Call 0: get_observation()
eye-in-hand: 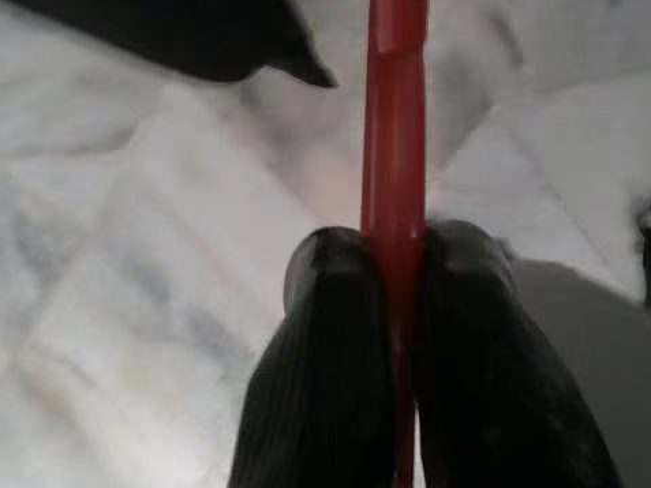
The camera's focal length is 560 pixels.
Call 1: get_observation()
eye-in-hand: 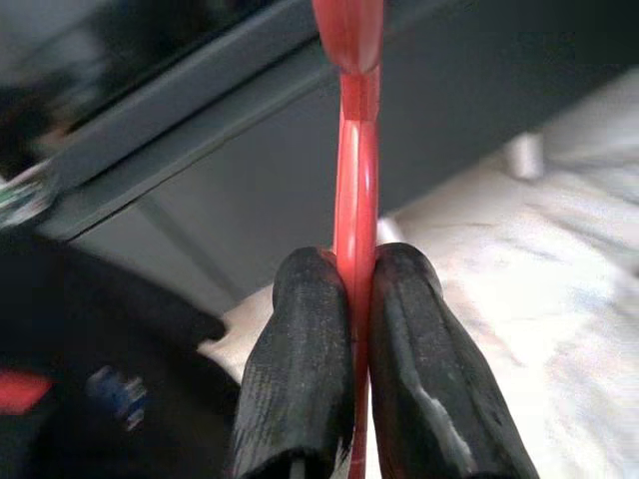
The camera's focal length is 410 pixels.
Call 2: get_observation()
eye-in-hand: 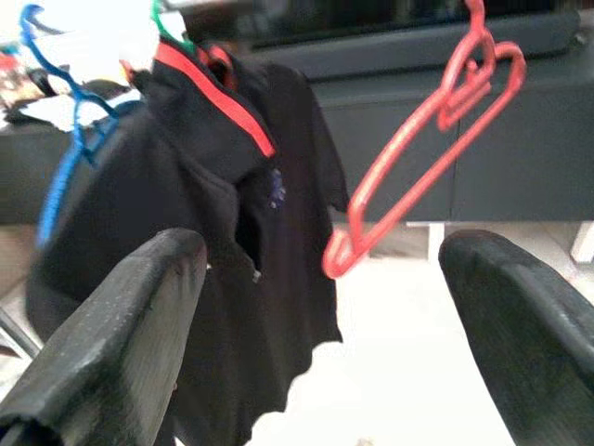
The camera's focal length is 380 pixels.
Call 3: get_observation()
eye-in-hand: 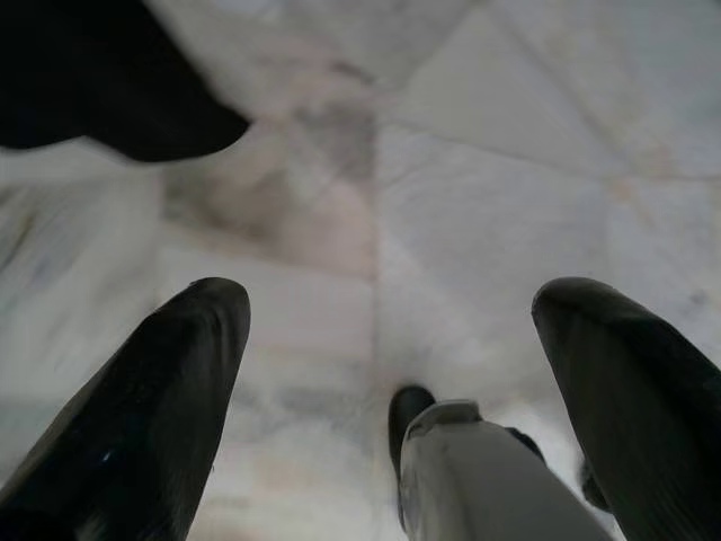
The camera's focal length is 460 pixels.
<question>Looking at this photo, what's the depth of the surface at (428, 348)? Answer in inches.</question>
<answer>24.3</answer>
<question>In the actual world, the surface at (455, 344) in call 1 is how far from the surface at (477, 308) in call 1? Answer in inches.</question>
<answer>34.9</answer>
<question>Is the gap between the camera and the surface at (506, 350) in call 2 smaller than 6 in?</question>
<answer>Yes.</answer>
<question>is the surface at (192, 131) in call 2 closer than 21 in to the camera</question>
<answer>Yes.</answer>
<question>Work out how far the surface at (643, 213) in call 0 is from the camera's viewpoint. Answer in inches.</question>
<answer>23.0</answer>
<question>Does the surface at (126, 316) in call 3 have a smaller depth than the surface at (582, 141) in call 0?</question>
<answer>No.</answer>
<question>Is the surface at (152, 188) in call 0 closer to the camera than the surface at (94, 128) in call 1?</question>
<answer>Yes.</answer>
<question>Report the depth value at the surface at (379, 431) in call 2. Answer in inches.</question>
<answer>32.0</answer>
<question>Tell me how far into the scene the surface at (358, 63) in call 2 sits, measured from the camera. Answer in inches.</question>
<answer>35.6</answer>
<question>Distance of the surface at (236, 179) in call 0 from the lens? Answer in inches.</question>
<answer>25.1</answer>
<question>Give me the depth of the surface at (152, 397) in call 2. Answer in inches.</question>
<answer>2.7</answer>
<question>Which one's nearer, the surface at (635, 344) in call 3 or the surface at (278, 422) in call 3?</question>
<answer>surface at (635, 344) in call 3</answer>
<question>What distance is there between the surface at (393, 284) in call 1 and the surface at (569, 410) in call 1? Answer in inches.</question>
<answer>31.0</answer>
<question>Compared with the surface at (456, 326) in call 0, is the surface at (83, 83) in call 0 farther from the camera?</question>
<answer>Yes.</answer>
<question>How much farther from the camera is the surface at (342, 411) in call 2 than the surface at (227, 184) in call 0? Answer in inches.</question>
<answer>8.5</answer>
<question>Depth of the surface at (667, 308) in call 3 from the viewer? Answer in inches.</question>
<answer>23.7</answer>
